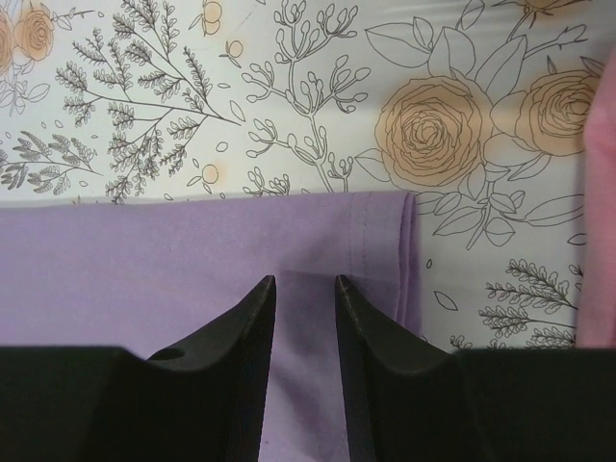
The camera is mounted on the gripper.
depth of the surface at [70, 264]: 21.7cm
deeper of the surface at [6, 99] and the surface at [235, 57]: the surface at [6, 99]
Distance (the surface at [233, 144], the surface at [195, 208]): 3.6cm
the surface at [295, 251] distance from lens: 15.9cm
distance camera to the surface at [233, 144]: 16.6cm
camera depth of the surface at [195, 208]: 17.8cm
